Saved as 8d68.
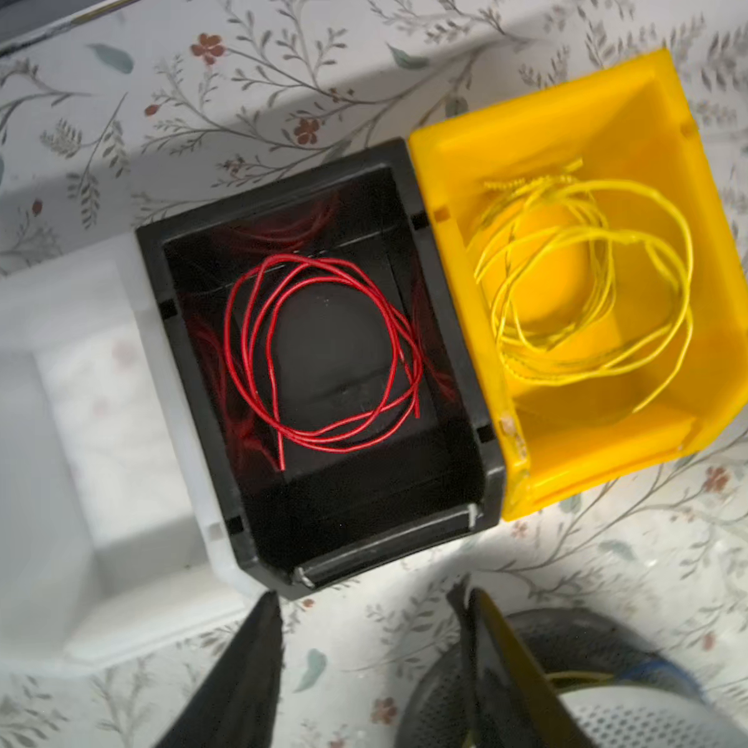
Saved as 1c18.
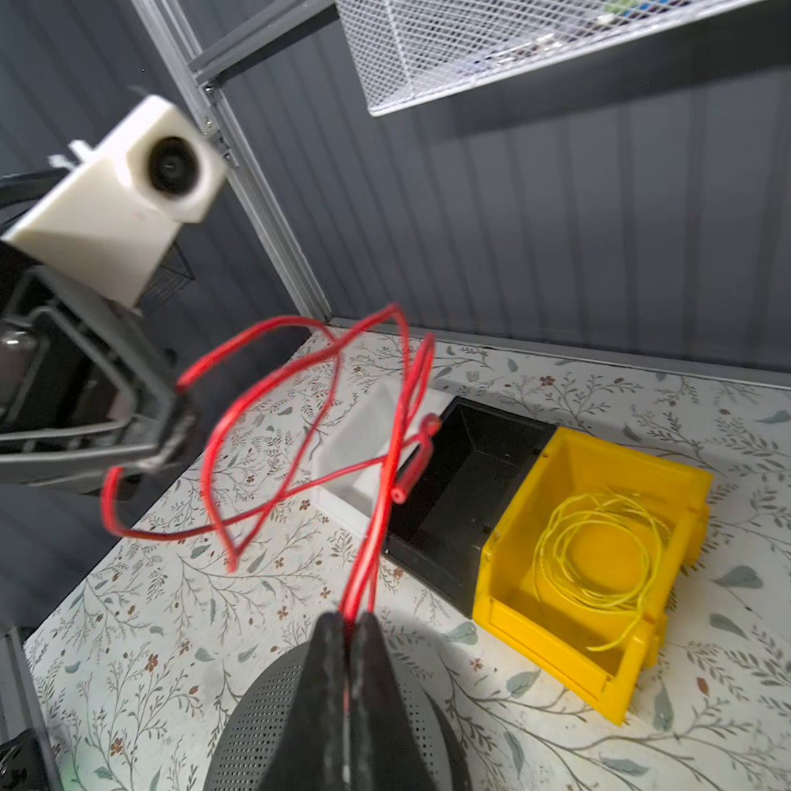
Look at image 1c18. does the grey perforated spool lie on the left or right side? Left
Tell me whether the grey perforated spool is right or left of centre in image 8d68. Right
